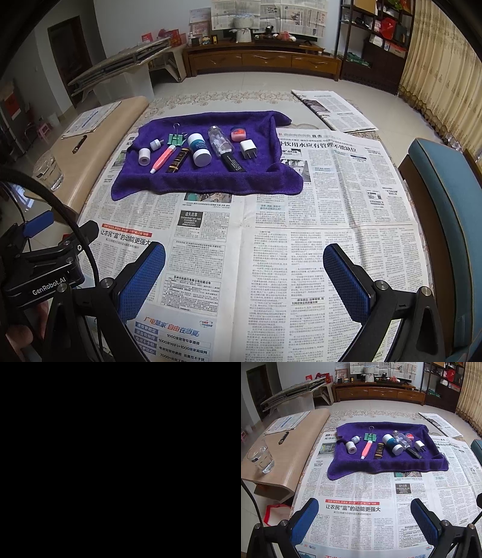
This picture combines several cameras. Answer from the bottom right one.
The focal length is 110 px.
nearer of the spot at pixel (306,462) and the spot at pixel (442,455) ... spot at pixel (442,455)
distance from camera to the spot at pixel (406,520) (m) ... 0.213
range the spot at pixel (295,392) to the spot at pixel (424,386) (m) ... 2.507
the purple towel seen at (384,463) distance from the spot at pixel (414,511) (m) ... 0.206
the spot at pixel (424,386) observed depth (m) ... 1.817
